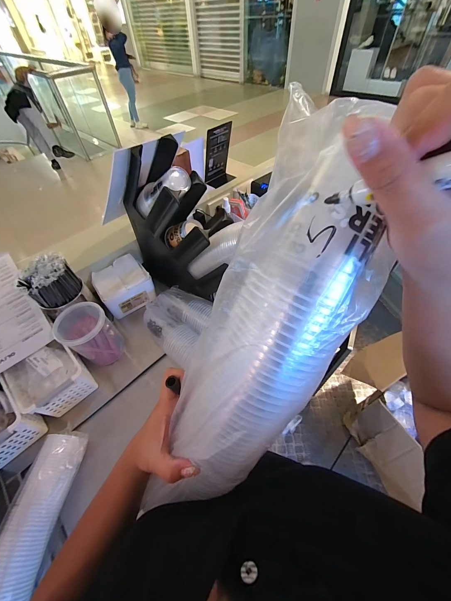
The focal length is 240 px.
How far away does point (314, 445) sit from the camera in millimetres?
1260

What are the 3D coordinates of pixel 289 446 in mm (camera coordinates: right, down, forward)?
(336, 762, 1242)

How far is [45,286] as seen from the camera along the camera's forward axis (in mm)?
546

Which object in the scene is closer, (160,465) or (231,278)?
(231,278)

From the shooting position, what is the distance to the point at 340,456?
1205 mm

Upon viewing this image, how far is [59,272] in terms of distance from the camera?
0.570 m

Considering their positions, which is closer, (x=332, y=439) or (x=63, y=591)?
(x=63, y=591)

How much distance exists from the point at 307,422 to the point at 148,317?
1.142m

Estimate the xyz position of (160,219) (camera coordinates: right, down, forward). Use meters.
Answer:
(-0.170, -0.215, 0.620)

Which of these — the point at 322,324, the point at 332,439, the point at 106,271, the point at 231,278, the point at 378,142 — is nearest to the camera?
the point at 378,142

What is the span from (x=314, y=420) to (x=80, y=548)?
1.322m

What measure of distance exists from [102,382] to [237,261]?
658 millimetres

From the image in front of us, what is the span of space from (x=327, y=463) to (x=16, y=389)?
52.21 inches

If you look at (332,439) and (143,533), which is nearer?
(143,533)

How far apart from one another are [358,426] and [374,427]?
0.103 m

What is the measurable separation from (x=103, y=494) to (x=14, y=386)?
39.6 centimetres

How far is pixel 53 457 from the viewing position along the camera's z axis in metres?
0.477

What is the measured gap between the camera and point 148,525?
28.6 cm

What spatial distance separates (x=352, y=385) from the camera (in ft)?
4.670

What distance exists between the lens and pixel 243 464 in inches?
8.72

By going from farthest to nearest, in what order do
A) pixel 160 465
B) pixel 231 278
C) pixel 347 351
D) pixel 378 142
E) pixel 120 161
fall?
1. pixel 347 351
2. pixel 120 161
3. pixel 160 465
4. pixel 231 278
5. pixel 378 142

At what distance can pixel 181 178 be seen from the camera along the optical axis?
0.551 meters

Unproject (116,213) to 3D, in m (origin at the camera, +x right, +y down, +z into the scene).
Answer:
(-0.310, -0.248, 0.670)
